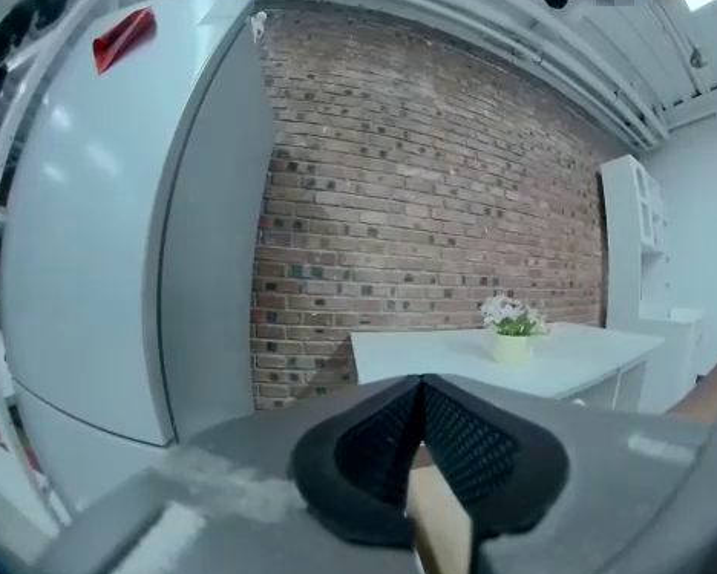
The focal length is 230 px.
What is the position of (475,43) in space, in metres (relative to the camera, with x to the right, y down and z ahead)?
(0.650, -1.522, 0.839)

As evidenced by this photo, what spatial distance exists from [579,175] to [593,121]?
75.9cm

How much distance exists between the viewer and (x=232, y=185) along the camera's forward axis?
51.9 centimetres

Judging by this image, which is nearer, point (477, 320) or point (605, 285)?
point (477, 320)

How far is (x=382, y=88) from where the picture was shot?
82.9 centimetres

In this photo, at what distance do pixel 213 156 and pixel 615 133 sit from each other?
2.92 m

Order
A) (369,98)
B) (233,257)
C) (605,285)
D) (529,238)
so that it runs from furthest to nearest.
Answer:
(605,285), (529,238), (369,98), (233,257)

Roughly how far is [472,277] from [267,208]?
35.12 inches

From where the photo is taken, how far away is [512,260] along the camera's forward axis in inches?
37.54

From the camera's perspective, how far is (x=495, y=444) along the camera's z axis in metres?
0.06

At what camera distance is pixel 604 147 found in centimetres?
99.4

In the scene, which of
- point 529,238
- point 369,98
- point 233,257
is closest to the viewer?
point 233,257

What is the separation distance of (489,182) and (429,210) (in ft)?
1.22

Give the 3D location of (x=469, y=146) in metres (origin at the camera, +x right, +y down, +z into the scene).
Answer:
(0.513, -0.677, 0.889)

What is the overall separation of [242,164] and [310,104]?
526 millimetres

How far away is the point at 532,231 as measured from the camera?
95.5cm

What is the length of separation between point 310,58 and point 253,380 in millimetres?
1404

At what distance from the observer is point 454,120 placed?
0.87 meters

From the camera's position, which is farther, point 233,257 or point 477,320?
point 477,320

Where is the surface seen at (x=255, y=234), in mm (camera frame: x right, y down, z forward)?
(-355, -168, 769)

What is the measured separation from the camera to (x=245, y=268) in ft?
2.35

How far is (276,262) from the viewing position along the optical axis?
856 millimetres

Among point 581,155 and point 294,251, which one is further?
point 581,155
